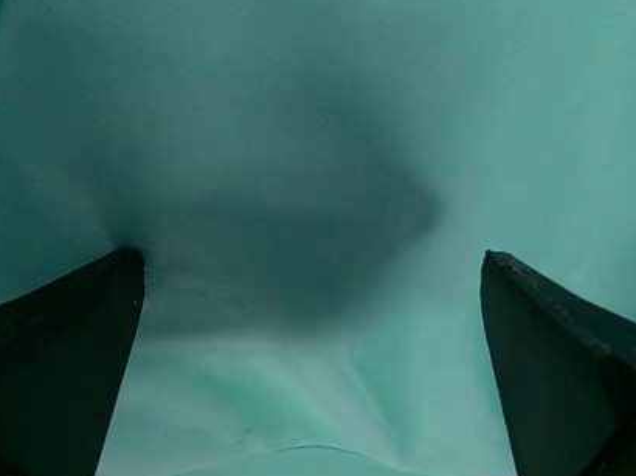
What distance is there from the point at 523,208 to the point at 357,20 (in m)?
0.084

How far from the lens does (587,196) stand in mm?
177

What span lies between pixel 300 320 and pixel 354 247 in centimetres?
3.1

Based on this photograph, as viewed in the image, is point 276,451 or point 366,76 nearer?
point 366,76

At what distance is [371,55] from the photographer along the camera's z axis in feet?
0.406

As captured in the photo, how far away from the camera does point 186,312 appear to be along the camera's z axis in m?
0.168

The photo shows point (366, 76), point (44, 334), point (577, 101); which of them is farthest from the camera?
point (577, 101)

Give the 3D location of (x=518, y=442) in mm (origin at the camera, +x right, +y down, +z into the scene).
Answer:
(40, 40, 121)

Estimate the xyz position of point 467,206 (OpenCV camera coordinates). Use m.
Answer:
(0.041, -0.009, 0.167)

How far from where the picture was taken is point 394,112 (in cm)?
13.6

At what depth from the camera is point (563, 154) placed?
0.161 metres

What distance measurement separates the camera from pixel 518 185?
166 millimetres

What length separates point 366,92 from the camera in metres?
0.130

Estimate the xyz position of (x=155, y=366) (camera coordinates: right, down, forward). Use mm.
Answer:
(-47, 37, 182)

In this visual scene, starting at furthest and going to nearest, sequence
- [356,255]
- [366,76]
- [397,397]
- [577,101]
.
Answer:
[397,397]
[356,255]
[577,101]
[366,76]

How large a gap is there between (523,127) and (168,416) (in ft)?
0.458

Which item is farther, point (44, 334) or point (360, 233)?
point (360, 233)

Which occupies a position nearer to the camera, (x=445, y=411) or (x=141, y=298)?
(x=141, y=298)

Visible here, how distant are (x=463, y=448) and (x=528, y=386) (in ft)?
0.540

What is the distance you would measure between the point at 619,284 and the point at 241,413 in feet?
0.464

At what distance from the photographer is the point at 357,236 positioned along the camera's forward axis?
0.163m

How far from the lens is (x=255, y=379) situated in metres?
0.197
